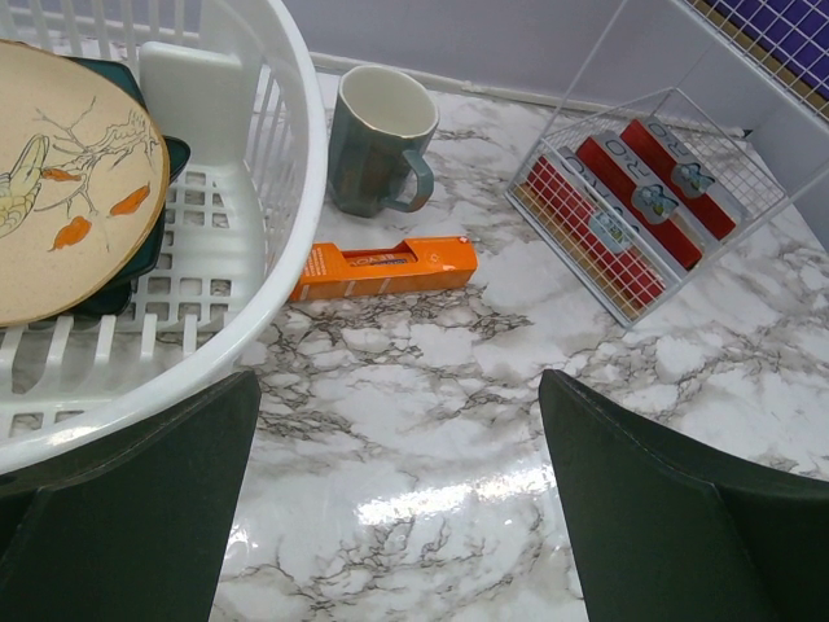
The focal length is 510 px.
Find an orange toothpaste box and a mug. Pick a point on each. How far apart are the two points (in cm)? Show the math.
Orange toothpaste box: pixel (421, 264), depth ~ 43.0 cm
Mug: pixel (386, 115), depth ~ 42.4 cm
Difference in the image plane ~ 12.8 cm
Depth difference = 43.0 - 42.4 = 0.6 cm
Straight-line distance = sqrt(difference in the image plane**2 + depth difference**2) = sqrt(12.8**2 + 0.6**2) = 12.8 cm
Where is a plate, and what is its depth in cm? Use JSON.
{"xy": [84, 162], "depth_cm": 33.0}
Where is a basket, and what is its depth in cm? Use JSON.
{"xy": [79, 381], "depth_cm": 31.9}
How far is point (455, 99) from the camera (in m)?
0.628
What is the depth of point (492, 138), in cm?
61.2
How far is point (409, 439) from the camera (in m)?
0.386
